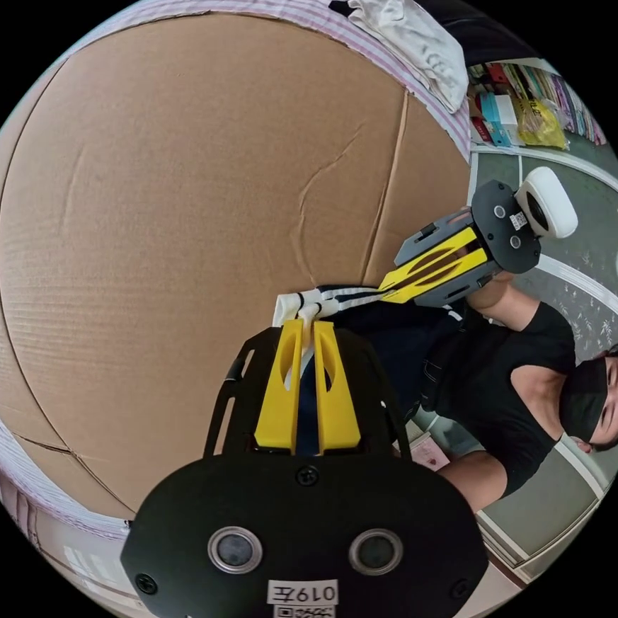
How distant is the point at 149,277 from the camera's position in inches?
5.66

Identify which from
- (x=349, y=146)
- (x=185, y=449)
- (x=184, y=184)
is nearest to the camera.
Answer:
(x=184, y=184)

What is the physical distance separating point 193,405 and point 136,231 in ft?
0.693

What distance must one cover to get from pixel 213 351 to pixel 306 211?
0.175 m

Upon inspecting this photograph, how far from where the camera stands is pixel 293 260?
19.9 centimetres

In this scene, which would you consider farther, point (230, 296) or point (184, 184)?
point (230, 296)

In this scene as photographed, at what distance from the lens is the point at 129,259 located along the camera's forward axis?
5.09 inches

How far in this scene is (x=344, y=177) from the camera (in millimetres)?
186

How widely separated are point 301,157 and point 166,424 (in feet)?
1.182

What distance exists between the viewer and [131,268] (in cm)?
13.3

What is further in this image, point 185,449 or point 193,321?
point 185,449

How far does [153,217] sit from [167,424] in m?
0.256

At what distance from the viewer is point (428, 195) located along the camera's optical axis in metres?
0.243

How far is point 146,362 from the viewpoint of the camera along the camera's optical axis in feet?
0.545

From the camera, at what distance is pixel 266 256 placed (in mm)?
186

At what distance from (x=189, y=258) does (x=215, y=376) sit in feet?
0.443

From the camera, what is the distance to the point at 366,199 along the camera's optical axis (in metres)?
0.207

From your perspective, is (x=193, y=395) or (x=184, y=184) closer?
(x=184, y=184)

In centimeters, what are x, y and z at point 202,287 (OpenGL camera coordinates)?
(-9.9, 2.2, -17.0)

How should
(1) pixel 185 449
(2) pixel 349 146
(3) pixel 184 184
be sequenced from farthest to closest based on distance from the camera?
(1) pixel 185 449 > (2) pixel 349 146 > (3) pixel 184 184

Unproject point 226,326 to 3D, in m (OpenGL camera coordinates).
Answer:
(-0.086, -0.018, -0.194)

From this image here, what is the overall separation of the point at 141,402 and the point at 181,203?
23.2cm

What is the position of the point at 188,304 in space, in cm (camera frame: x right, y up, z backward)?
(-11.5, 0.6, -16.9)
